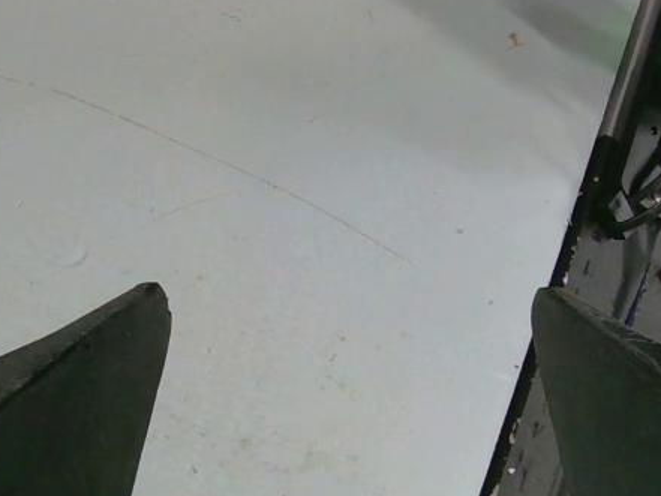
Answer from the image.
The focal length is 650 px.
In camera coordinates, point (206, 471) has a depth of 30.0 cm.
The estimated depth of point (324, 397) from the camera is 32.5 cm.
Between point (421, 279) and point (83, 406), the one closer to the camera is point (83, 406).
Of point (66, 405) and point (110, 80), the shallower in depth is point (66, 405).
Measured from the camera, point (406, 396) is 34.4 cm away.
